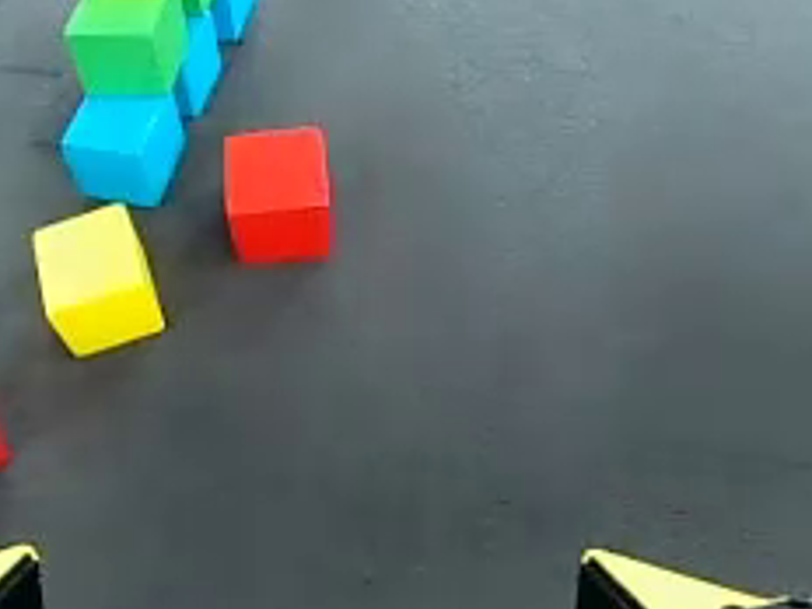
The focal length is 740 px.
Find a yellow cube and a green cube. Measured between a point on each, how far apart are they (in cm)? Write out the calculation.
Yellow cube: at (99, 292), depth ~ 20.7 cm
Green cube: at (127, 40), depth ~ 21.5 cm
Difference across the image ~ 7.8 cm
Depth difference = 21.5 - 20.7 = 0.8 cm
Straight-line distance = sqrt(difference across the image**2 + depth difference**2) = sqrt(7.8**2 + 0.8**2) = 7.8 cm
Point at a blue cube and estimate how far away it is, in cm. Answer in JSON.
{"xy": [120, 145], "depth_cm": 22.9}
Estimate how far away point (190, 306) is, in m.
0.234
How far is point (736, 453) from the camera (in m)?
0.198
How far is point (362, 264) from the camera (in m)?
0.238
